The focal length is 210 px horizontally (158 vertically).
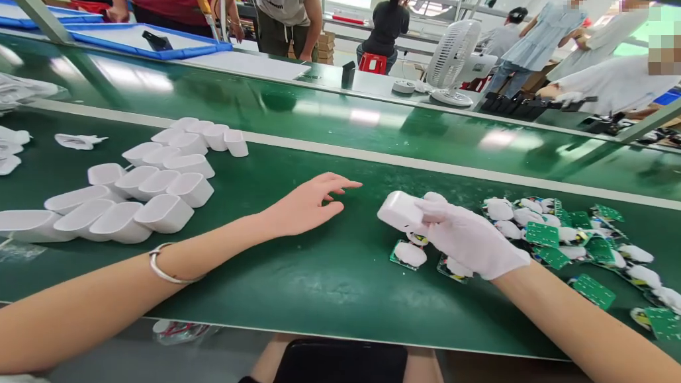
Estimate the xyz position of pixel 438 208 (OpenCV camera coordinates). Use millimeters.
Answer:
(107, 25, 219)

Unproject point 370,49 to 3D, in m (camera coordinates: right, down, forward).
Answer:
(0.358, -2.207, 2.332)

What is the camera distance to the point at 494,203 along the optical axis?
327mm

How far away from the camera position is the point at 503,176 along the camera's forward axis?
433mm

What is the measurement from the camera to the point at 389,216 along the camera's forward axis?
0.220 m

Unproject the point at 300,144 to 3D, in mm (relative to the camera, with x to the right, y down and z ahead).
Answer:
(-76, -122, 409)

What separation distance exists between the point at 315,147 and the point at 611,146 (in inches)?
47.04

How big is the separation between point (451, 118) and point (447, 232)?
31.75 inches

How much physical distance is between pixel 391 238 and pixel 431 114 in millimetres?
773

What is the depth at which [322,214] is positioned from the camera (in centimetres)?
24.6

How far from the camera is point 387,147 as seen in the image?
1.573ft

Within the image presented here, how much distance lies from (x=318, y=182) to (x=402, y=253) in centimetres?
16.0

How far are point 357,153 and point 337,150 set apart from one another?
0.041m

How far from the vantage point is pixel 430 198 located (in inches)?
13.56

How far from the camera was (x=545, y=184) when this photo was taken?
41.6 centimetres

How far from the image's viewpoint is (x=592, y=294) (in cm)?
24.0

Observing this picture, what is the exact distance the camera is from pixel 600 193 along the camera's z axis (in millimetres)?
404
